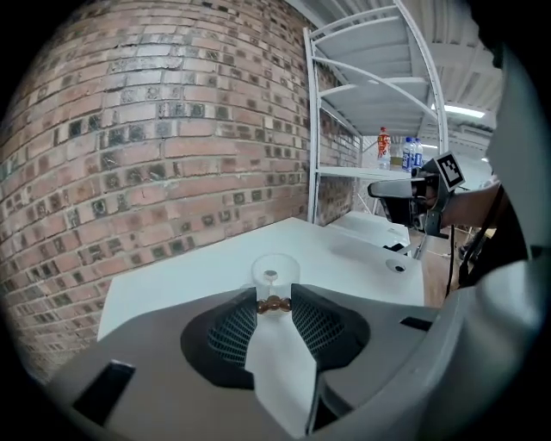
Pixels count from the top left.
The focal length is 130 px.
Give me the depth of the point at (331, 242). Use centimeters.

46.1 centimeters

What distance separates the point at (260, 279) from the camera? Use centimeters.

18.3 centimeters

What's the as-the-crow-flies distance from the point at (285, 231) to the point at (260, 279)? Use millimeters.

384 millimeters

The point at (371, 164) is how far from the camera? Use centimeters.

123.5 centimeters

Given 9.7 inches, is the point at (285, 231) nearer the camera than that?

no

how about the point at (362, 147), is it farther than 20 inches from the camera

yes

